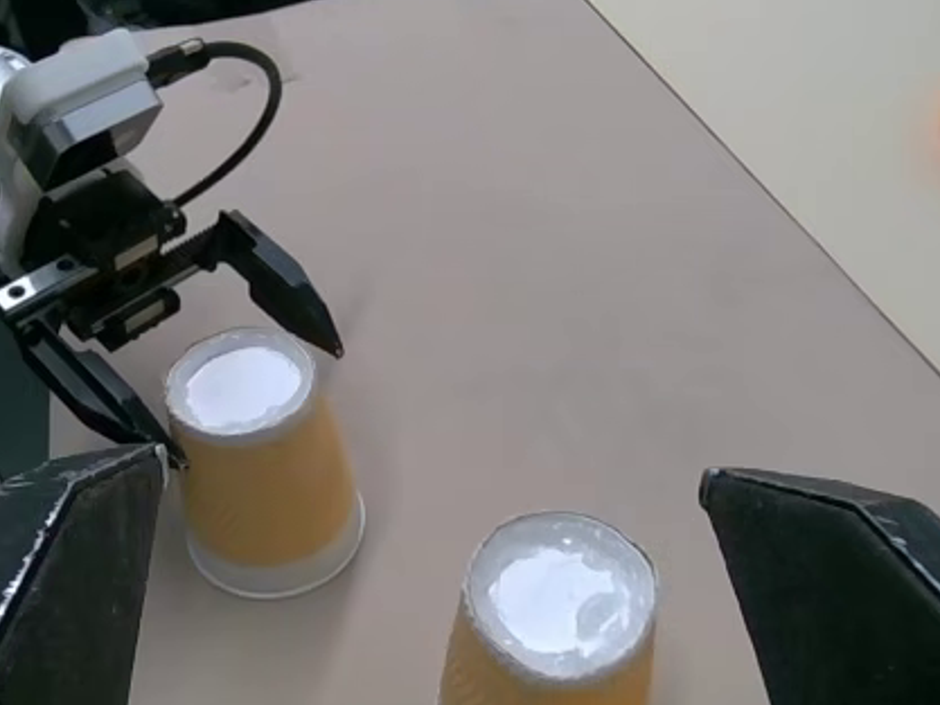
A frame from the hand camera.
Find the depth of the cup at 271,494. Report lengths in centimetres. Approximately 30.7 centimeters.
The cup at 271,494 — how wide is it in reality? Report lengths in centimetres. Approximately 5.9 centimeters.
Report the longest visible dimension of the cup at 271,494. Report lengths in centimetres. Approximately 10.1 centimeters.
